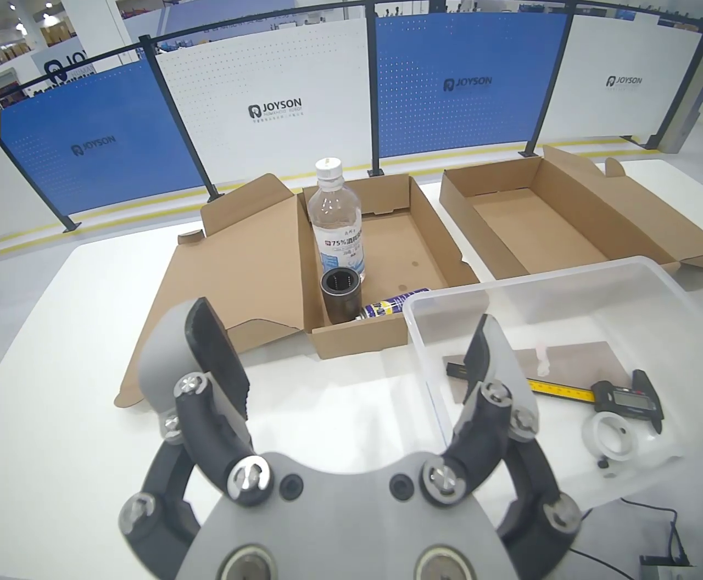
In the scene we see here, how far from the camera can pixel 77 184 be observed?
2.130m

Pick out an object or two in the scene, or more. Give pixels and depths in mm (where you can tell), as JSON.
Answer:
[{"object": "spray can", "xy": [388, 306], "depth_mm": 331}, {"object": "clear bin", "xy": [549, 276]}]

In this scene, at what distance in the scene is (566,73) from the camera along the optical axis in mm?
1876

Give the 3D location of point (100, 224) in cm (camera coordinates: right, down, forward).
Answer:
(-226.0, -70.9, 229.1)

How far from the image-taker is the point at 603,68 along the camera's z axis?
1837mm

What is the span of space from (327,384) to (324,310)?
0.368 ft

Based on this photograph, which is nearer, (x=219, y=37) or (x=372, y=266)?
(x=372, y=266)

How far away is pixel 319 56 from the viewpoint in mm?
1732

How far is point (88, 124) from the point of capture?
1.818m

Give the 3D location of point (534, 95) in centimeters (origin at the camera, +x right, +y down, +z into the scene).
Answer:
(154.4, -169.2, 201.0)

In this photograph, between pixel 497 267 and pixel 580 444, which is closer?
pixel 580 444

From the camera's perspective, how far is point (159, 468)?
0.075 meters

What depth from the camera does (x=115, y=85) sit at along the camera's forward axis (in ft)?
5.494

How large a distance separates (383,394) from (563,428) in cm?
19.4

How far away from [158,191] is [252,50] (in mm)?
1419

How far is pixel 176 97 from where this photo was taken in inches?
70.65

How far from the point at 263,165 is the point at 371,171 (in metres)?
0.944

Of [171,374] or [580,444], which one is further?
[580,444]
